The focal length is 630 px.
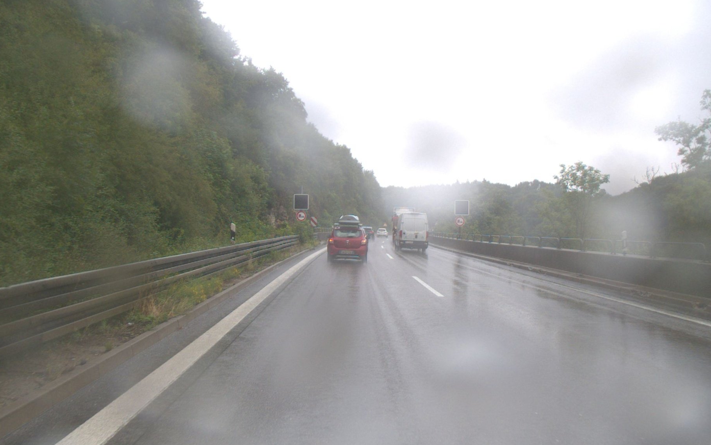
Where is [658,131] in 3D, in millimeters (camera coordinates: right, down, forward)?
(17162, -4927, 35461)

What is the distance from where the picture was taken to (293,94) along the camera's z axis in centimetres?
4582

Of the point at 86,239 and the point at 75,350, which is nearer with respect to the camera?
the point at 75,350

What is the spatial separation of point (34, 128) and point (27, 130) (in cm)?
12

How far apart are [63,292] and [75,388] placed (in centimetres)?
179

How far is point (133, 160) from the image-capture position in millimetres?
14527

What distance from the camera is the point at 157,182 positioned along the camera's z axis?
17490 millimetres

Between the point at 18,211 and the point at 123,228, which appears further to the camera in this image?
the point at 123,228

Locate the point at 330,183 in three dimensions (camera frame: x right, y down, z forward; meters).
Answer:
(-1.85, -2.72, 46.78)

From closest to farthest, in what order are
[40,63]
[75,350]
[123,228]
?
[75,350], [40,63], [123,228]

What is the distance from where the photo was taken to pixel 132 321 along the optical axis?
8.79m

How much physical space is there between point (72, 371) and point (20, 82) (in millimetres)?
8382

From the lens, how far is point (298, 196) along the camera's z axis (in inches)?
1837

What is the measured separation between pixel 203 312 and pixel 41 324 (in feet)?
14.3

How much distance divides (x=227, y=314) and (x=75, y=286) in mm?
3719

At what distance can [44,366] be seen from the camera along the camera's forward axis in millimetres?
6314

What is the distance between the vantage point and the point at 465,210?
47955 millimetres

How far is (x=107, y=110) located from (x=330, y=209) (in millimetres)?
32598

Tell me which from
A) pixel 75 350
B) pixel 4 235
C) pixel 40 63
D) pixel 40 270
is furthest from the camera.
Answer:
pixel 40 63

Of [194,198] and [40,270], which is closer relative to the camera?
[40,270]

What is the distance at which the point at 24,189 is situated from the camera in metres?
10.2

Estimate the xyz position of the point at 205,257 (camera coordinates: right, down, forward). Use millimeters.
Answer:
(-3398, 767, 14366)

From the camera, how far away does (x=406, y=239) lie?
41616 millimetres
